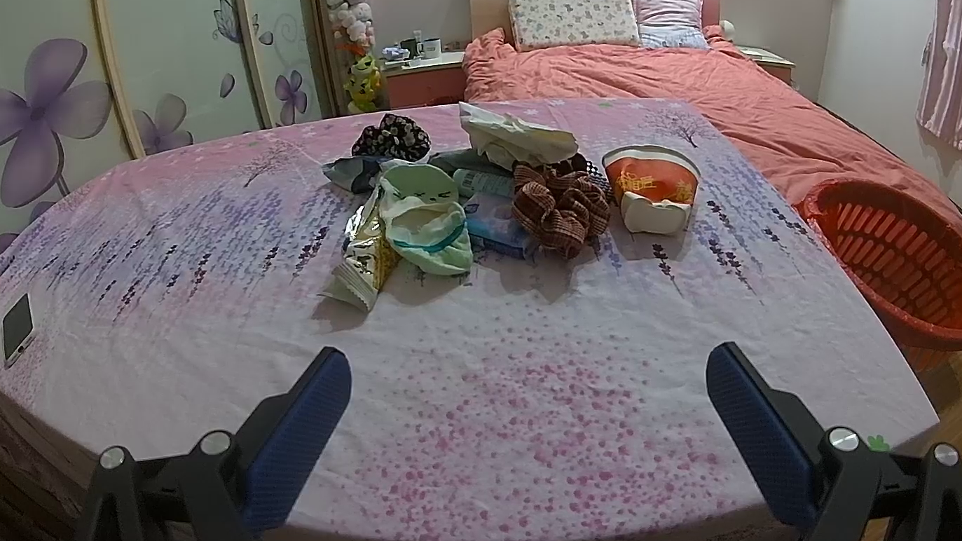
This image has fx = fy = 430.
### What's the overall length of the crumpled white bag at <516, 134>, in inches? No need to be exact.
Probably 4 in.

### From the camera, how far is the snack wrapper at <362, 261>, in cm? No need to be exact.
The depth is 30 cm.

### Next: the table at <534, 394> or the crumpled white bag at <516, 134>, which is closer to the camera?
That's the table.

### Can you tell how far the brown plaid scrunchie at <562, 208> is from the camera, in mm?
About 326 mm.

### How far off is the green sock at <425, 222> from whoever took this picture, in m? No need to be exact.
Estimated at 0.34 m.

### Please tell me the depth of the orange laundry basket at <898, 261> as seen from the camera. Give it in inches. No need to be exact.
About 17 in from the camera.

